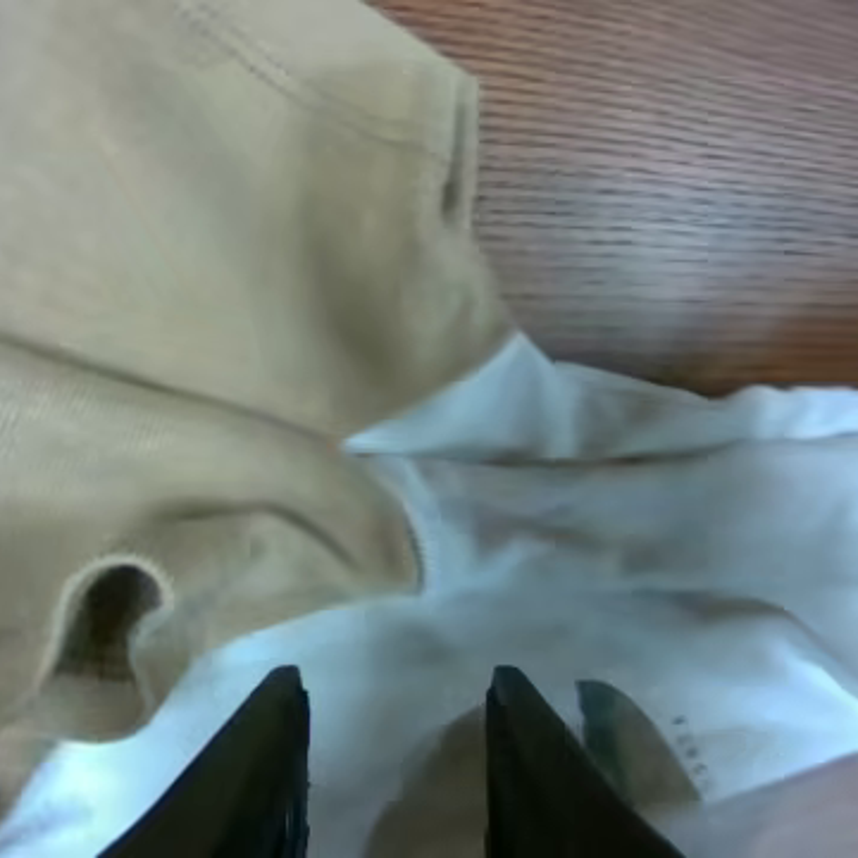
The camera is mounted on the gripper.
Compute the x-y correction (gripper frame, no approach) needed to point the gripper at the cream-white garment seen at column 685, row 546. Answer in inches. The gripper should go 2.4 in to the right and 0.9 in down.
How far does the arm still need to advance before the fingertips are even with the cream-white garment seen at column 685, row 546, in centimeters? Still 6.7 cm.
